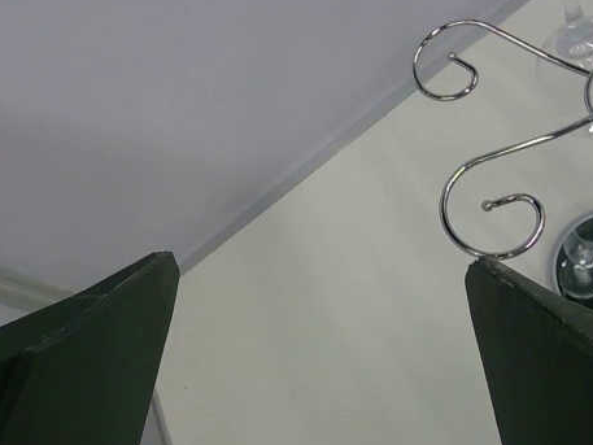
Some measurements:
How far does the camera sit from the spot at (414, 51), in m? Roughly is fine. ~0.70 metres
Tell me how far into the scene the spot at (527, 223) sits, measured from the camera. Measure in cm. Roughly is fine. ~56 centimetres
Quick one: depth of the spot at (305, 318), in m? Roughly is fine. ~0.66 metres
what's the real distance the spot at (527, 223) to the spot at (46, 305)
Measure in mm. ~642 millimetres
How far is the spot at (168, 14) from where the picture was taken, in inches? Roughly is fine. ~21 inches
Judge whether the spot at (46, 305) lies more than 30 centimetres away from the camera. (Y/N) Y
